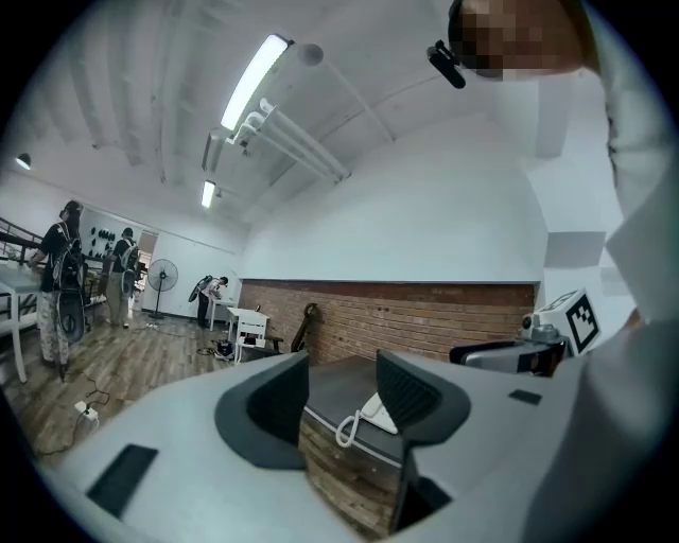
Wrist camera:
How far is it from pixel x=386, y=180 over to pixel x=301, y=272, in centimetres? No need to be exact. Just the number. 146
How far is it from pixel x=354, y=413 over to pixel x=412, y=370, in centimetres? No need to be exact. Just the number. 72
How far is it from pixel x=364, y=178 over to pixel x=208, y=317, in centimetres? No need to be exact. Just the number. 454
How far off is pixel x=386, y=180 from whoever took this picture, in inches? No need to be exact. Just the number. 57
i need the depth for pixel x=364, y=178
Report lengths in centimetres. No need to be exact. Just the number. 167
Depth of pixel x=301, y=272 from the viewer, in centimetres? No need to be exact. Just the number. 204
